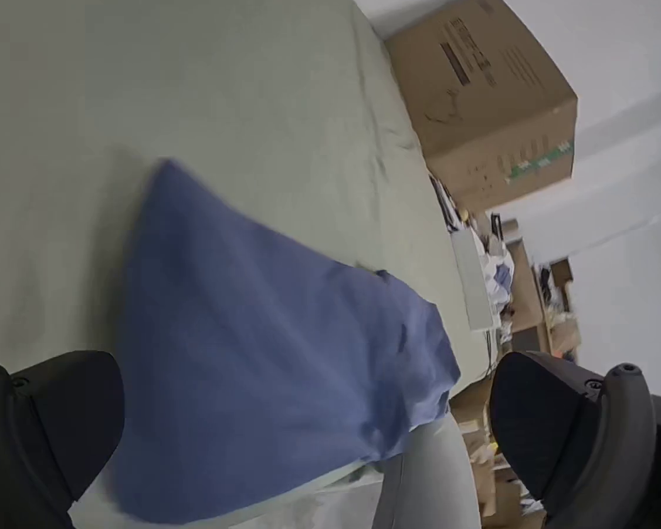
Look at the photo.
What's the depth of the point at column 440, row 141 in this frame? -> 35.2 inches from the camera.
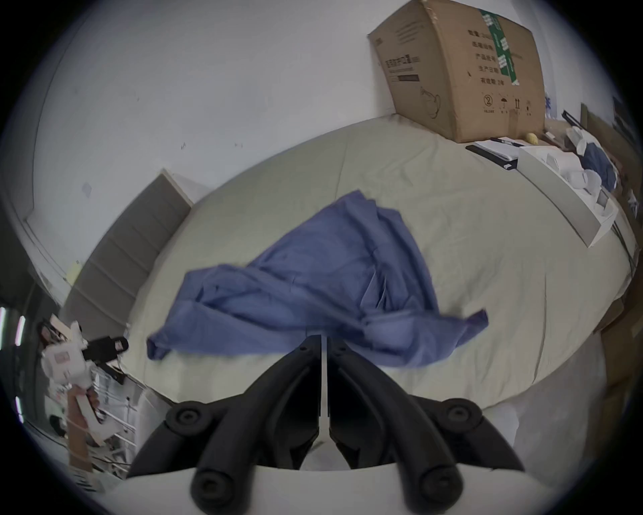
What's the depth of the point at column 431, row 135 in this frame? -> 19.6 inches from the camera.
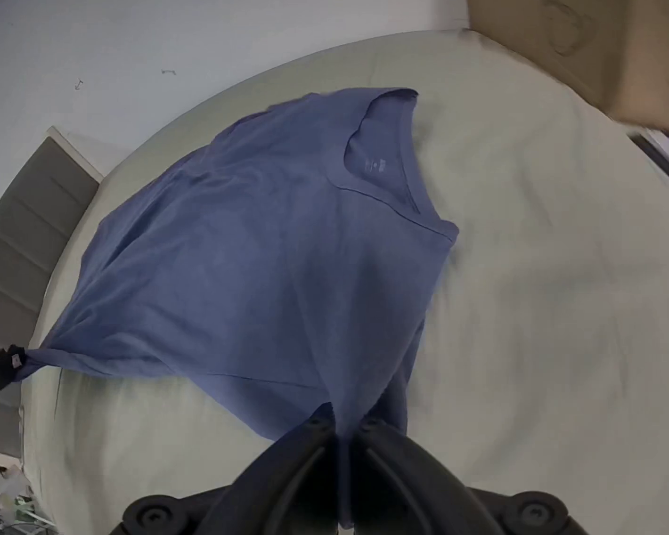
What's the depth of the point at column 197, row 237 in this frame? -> 10.6 inches from the camera.
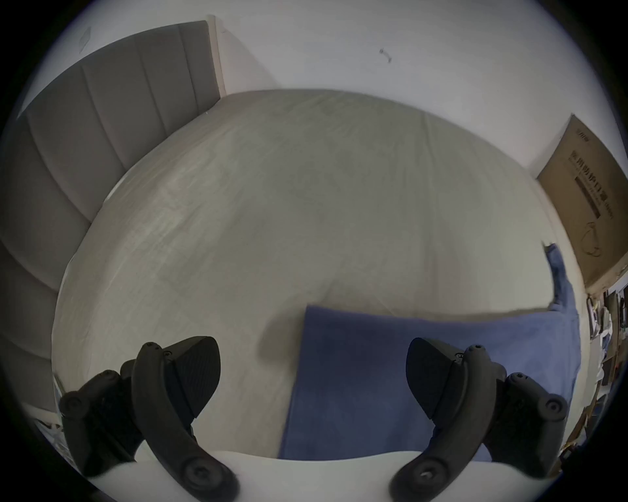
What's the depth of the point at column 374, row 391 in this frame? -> 3.9 inches from the camera.
